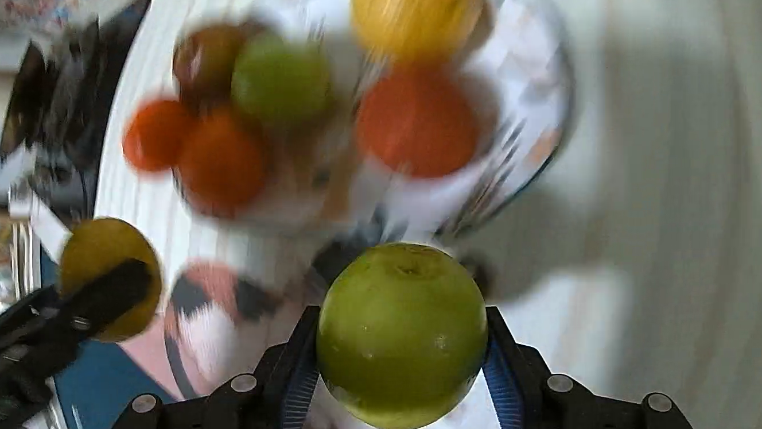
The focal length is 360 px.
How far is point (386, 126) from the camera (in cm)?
13.7
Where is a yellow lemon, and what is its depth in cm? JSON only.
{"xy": [413, 11], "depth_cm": 13.3}
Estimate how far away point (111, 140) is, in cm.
34.3
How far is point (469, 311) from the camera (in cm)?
9.4
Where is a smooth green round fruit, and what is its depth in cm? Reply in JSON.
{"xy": [401, 335], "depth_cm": 8.7}
